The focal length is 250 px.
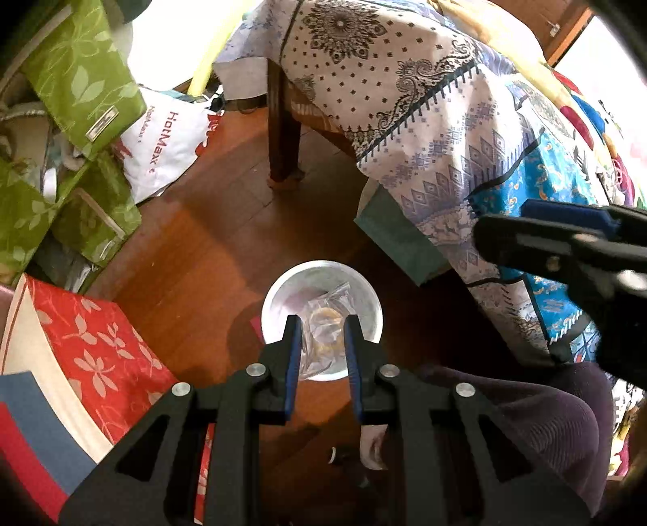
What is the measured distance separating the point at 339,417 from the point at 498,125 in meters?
0.613

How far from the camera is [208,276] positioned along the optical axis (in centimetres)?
54.6

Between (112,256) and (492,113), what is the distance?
82.9 cm

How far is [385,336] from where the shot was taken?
0.572m

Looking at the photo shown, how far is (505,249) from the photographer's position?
0.071m

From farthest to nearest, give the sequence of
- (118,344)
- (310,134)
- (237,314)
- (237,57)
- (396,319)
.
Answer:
(310,134) > (396,319) > (237,314) > (118,344) > (237,57)

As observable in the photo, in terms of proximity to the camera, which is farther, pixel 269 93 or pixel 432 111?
pixel 269 93

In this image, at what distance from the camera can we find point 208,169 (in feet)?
2.055

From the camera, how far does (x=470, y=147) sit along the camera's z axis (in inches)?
7.90

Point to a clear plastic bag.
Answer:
(324, 324)

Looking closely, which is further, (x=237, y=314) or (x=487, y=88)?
(x=237, y=314)

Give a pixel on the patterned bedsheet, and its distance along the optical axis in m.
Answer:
[425,121], 0.199 m

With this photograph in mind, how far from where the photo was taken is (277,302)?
1.290ft

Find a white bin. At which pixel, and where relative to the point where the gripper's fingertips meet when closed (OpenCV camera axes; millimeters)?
[275,302], offset (-75, 29, 253)

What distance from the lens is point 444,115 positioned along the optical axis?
0.187 meters

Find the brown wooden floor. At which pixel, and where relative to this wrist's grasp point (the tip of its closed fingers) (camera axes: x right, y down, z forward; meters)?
(227, 227), offset (-0.242, -0.120, 0.458)

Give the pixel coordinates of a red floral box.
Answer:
(93,352)

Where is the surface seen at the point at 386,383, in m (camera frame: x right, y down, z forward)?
(0.021, 0.041, 0.073)

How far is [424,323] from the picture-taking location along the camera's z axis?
0.594m

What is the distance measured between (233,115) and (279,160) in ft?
1.195

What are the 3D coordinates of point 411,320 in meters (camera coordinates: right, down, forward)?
(0.223, 0.151, 0.592)
